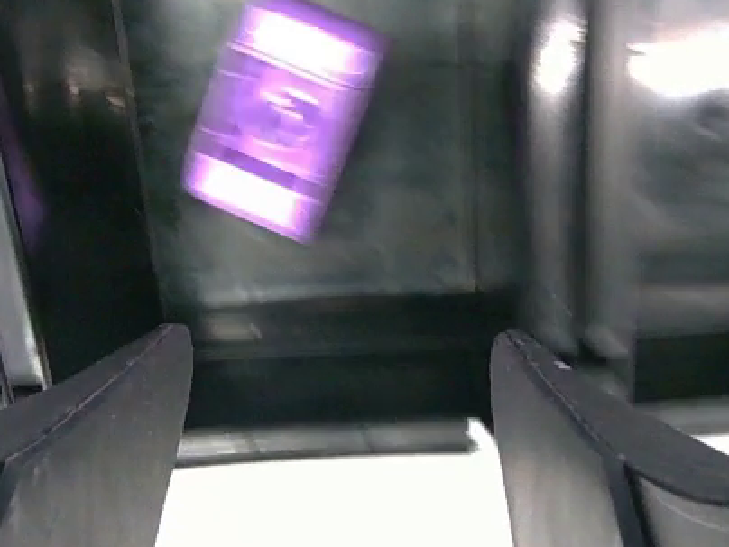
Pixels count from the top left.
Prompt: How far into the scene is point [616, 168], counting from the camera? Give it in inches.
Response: 5.1 in

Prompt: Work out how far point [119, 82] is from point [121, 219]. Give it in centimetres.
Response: 3.9 cm

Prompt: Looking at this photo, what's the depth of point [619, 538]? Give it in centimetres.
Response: 7.3 cm

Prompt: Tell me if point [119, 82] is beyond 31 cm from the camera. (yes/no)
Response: no

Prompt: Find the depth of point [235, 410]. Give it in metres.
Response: 0.209 m

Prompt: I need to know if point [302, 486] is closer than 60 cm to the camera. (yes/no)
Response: yes

